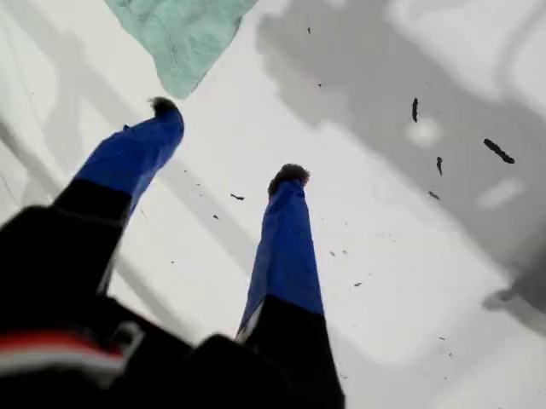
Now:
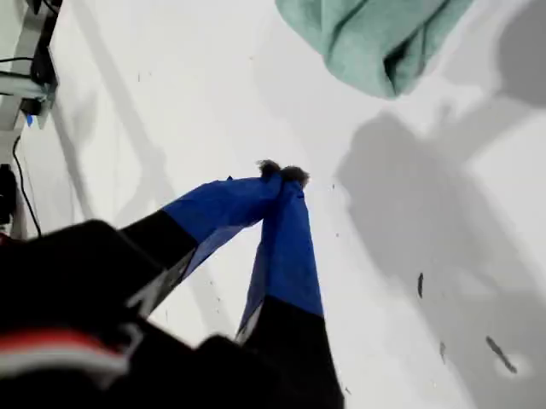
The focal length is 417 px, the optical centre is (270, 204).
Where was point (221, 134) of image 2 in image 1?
out of view
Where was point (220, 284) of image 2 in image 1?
[181, 162]
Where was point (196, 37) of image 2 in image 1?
out of view
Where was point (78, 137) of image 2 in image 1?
out of view
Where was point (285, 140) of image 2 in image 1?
out of view
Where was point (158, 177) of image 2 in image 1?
[60, 61]
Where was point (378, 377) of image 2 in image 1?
[379, 201]
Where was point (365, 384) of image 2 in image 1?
[366, 212]
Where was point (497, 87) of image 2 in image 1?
out of view
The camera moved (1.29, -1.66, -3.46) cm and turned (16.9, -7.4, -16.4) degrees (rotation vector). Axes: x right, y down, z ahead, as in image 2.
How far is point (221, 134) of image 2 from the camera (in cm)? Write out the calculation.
In image 1: out of view, so can't triangulate
Depth ~ 30.1 cm
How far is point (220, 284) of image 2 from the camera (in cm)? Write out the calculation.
In image 1: (181, 162)
Lens distortion: small
Corrected for the turn = (181, 162) rotated by (-16.9, 7.4, 16.4) degrees = (233, 269)
Disparity in y = 269 - 284 = -15 px
Pixels from centre = 269 - 204 = 65 px
Depth = (focal length * move down - pixels from centre * move ahead) / disparity = (417 * (-1.66) - 65 * (-3.46)) / (-15) = (-692.22 - (-224.9)) / (-15) = -467.32 / (-15) = 31.2 cm
